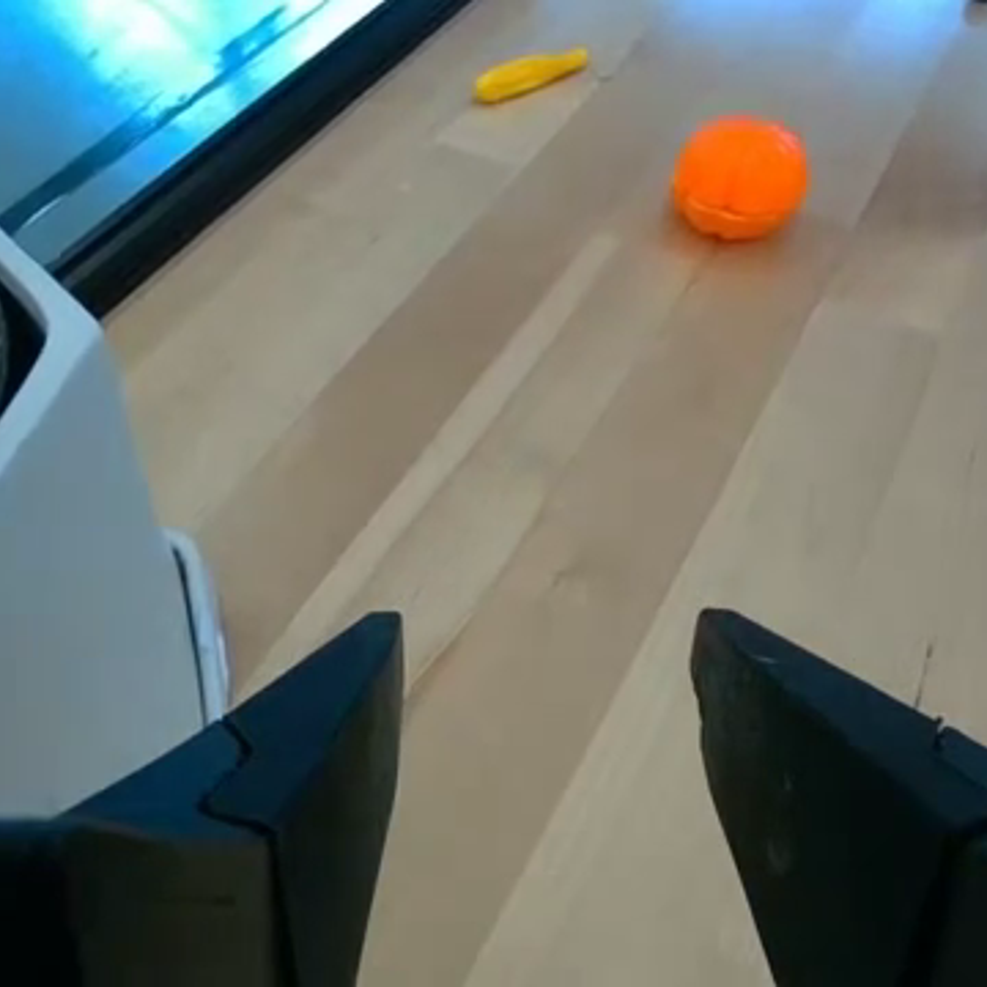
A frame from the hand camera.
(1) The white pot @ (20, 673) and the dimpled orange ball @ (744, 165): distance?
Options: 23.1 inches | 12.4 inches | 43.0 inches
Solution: 12.4 inches
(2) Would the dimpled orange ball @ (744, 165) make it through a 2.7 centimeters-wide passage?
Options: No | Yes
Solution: No
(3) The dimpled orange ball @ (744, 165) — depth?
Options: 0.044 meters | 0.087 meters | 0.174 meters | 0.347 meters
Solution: 0.347 meters
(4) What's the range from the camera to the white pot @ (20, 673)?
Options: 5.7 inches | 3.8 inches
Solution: 5.7 inches
